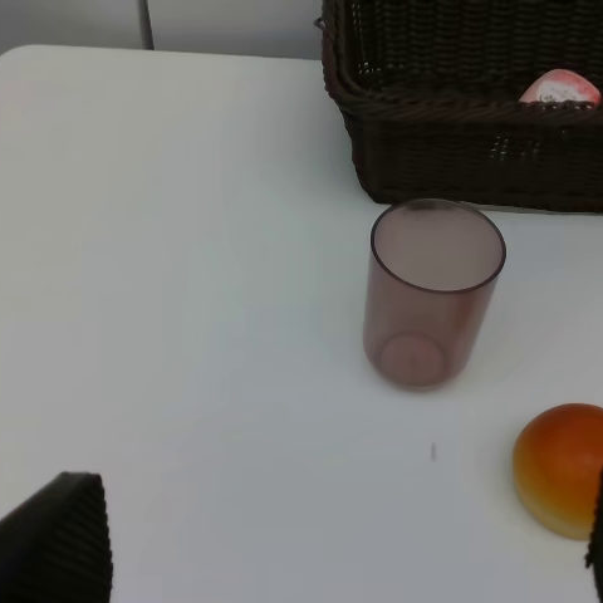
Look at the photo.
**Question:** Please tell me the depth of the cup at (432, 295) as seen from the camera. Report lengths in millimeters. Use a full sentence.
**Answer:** The cup at (432, 295) sits 380mm from the camera.

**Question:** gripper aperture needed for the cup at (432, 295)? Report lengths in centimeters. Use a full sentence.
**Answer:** A grasp on the cup at (432, 295) requires a jaw opening of about 6.5cm.

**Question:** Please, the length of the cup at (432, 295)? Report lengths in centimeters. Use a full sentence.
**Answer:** Measured end to end, the cup at (432, 295) is approximately 11.1cm.

